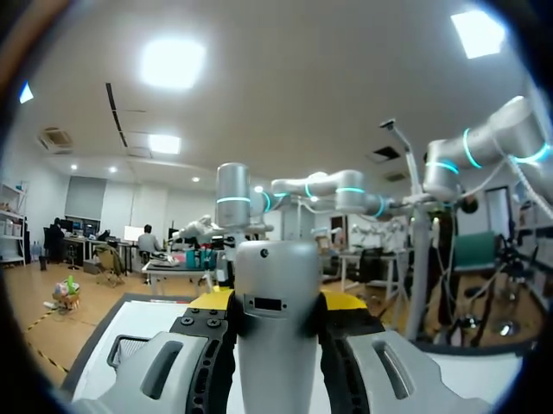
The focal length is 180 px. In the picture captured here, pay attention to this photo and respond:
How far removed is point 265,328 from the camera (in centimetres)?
7.7

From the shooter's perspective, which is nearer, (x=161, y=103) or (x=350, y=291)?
(x=161, y=103)

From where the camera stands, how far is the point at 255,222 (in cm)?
221.9

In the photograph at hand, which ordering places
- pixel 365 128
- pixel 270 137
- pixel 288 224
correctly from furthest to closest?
pixel 288 224, pixel 270 137, pixel 365 128

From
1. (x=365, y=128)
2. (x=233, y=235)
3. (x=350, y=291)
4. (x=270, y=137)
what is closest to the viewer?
(x=233, y=235)

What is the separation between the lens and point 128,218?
3.497 meters

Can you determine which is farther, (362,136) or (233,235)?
(362,136)

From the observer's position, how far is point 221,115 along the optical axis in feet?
7.016

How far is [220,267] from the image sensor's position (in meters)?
0.477

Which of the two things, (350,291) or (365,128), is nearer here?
(365,128)

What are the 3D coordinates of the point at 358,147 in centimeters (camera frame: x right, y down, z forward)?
(135.2, -116.9, 285.9)

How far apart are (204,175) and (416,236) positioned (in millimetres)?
4238

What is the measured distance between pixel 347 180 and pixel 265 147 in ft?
8.671

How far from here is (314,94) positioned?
1775 mm

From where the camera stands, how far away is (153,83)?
4.157 feet

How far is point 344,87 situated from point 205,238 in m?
2.166

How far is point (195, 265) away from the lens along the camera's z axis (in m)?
1.449

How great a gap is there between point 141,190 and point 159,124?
262.8cm

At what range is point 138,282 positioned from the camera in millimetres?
2753

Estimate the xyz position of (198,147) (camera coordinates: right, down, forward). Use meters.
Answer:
(-1.491, -1.205, 2.914)

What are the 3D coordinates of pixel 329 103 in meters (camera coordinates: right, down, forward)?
(0.597, -1.361, 1.897)

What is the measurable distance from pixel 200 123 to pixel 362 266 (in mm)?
3298

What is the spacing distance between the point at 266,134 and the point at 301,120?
0.639 m
